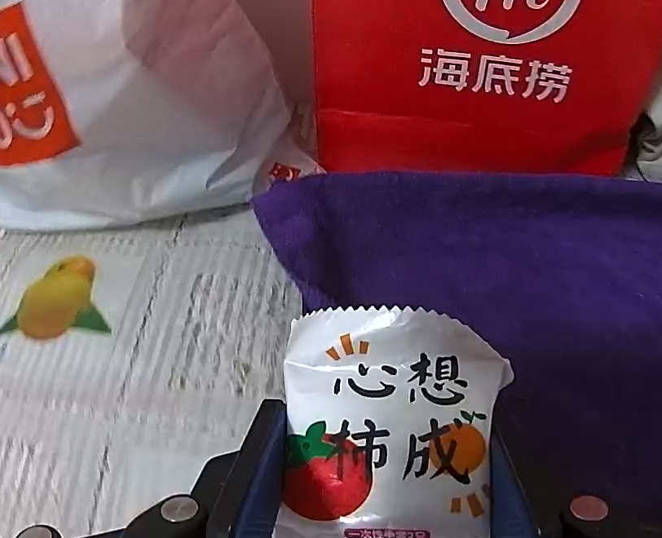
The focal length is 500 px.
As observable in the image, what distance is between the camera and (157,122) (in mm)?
248

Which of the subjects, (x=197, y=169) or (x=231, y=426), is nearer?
(x=231, y=426)

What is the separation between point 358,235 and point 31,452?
223 mm

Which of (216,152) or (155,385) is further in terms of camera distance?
(216,152)

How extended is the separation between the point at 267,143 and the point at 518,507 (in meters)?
0.29

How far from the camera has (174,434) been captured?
0.746 ft

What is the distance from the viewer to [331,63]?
11.60 inches

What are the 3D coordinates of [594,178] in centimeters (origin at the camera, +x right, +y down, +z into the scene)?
(17.7, -6.3, 30.2)

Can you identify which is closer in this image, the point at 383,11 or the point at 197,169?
the point at 383,11

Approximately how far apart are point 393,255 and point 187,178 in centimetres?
13.1

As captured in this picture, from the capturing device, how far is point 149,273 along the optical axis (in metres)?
0.29

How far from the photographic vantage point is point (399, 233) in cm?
29.9

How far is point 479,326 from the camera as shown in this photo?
0.26 m

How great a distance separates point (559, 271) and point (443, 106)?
5.07 inches

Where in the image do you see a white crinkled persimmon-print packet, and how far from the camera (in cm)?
(390,438), 9.9 cm

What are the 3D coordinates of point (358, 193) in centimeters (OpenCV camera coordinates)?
(1.6, -4.5, 29.4)

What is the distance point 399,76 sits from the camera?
0.965 feet

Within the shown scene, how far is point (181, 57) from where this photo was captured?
23.2 centimetres
